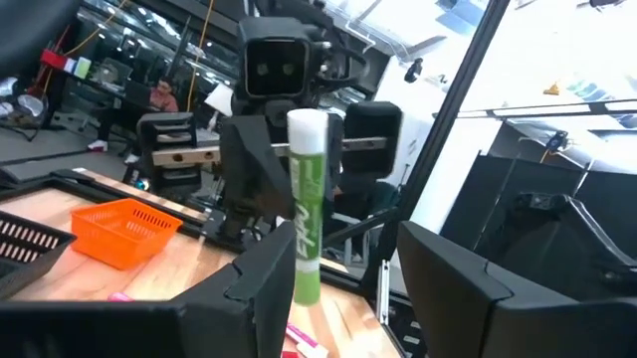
With 4 cm more along my pointing direction, would I still be short of the green marker near x=306, y=203? Answer in JSON.
Answer:
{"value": true}
